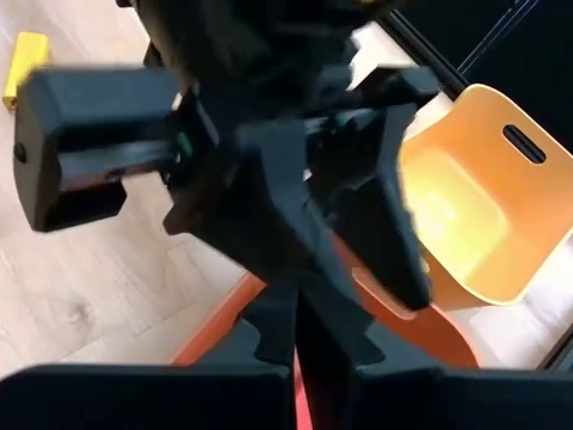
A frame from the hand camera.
| sensor-to-surface at <207, 271> distance | 28.1 cm |
| the surface at <314, 165> ↔ the surface at <207, 271> distance | 14.3 cm |
| viewer distance to the surface at <314, 165> | 17.5 cm |
| 3D dist the surface at <555, 180> to the surface at <234, 19> | 35.6 cm |
| lens-to-surface at <234, 19> distance | 12.3 cm |
| true distance the surface at <552, 154> to the surface at <429, 214> | 11.7 cm |
| depth of the surface at <429, 214> | 37.8 cm |
